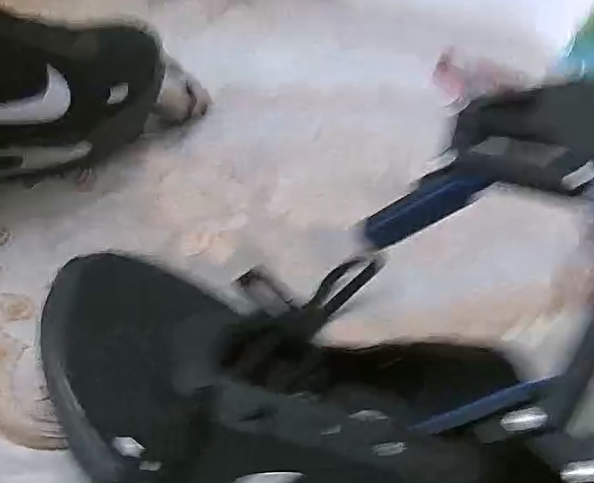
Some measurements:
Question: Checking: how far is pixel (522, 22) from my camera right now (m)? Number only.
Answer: 1.147

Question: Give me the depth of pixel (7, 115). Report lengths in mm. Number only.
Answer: 356

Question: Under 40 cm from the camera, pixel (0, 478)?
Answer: Yes.

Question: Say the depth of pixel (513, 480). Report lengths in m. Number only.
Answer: 0.210

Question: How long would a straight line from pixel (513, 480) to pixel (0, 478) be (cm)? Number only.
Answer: 21.2

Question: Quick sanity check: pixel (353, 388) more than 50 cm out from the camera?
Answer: No.

